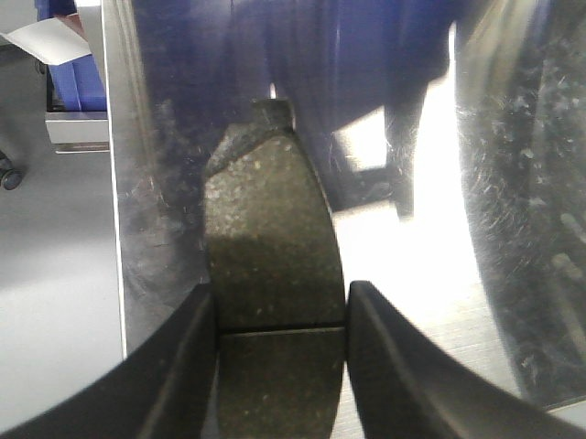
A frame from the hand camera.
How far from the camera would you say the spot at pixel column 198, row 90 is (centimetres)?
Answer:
36.4
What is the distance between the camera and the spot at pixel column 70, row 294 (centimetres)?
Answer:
108.2
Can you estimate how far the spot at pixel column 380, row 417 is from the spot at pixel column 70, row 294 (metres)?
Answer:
1.138
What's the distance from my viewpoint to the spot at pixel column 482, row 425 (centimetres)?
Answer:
5.9
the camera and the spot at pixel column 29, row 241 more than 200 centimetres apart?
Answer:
no
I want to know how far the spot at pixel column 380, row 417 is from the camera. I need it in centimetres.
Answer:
8.8
